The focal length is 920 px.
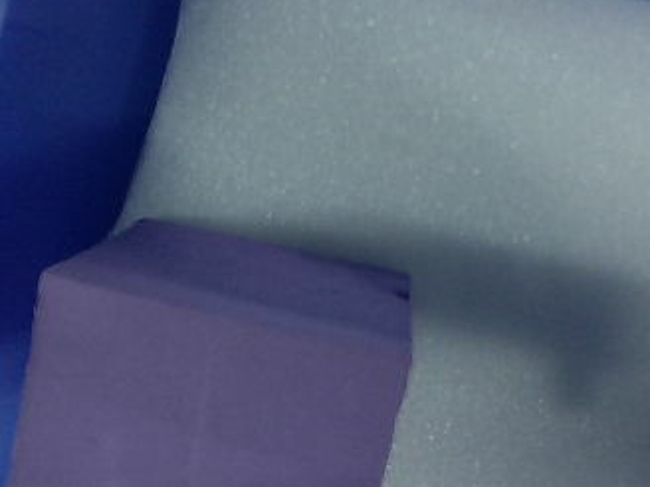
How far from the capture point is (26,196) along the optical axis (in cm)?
17.5

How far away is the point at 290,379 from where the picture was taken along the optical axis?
0.140m

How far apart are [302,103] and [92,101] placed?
0.044 m

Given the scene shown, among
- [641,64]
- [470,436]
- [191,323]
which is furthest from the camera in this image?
[470,436]

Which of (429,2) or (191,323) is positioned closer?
(191,323)

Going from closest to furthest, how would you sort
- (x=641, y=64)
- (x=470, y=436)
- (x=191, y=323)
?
1. (x=191, y=323)
2. (x=641, y=64)
3. (x=470, y=436)

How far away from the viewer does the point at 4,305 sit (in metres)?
0.182

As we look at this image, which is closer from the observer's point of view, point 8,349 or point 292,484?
point 292,484

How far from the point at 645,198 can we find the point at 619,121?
1.7cm

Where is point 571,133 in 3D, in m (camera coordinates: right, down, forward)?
(0.051, -0.023, 0.190)

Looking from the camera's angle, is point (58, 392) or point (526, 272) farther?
point (526, 272)

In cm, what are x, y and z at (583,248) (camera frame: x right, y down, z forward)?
(5.4, 0.1, 19.5)

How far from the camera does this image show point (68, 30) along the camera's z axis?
16.8 cm

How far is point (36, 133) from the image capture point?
0.562 ft

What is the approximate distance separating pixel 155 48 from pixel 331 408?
91 millimetres

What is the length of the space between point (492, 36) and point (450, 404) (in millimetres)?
80

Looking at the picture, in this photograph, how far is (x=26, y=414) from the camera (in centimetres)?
14.7

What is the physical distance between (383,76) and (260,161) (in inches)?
1.26

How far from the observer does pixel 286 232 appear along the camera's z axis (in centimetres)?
20.1

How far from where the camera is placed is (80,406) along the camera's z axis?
0.145 meters

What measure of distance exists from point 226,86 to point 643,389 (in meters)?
0.110

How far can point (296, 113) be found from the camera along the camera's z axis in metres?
0.195

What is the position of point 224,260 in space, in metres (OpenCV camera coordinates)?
(-0.019, 0.003, 0.177)
